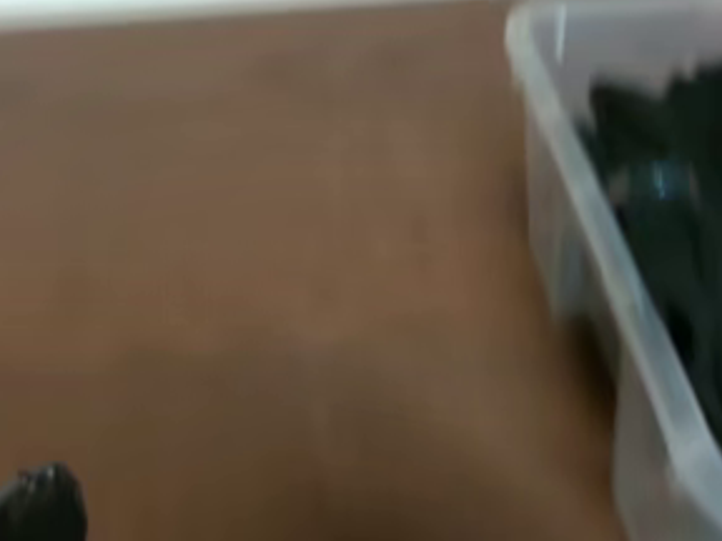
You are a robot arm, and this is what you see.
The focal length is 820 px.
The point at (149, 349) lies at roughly 42 cm from the camera.
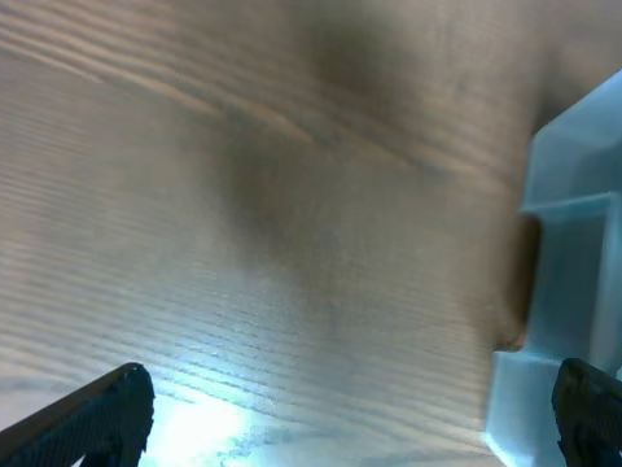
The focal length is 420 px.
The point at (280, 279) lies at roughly 28 cm from the camera.
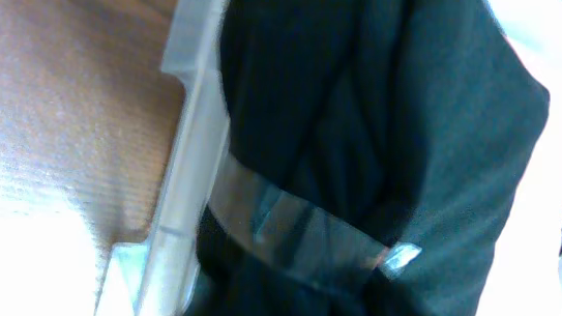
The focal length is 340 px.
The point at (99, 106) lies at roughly 18 cm from the camera.
